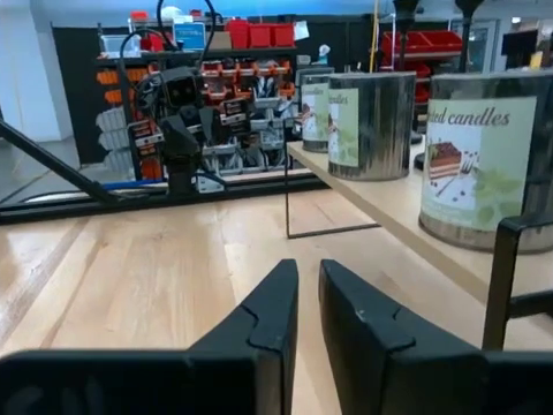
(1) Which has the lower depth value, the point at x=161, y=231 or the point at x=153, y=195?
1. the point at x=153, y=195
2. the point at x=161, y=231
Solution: 2
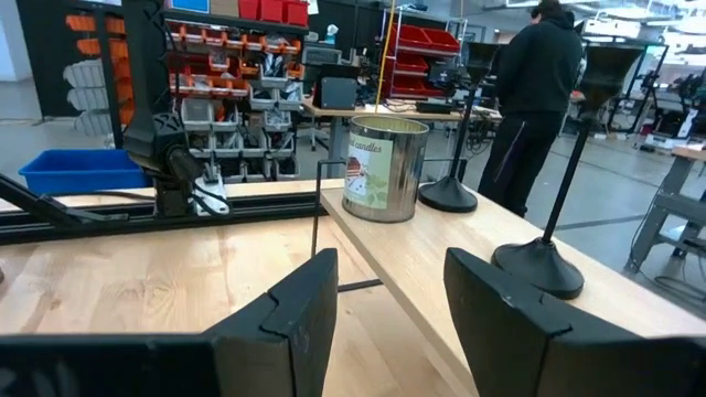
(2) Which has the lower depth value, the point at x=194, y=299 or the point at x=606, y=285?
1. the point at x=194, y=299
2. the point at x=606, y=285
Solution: 2
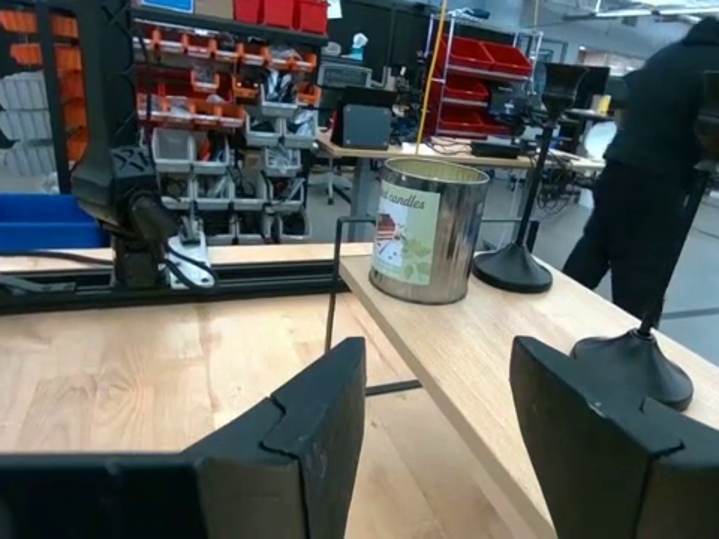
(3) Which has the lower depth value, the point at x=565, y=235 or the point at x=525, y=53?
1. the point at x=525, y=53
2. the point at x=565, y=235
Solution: 2
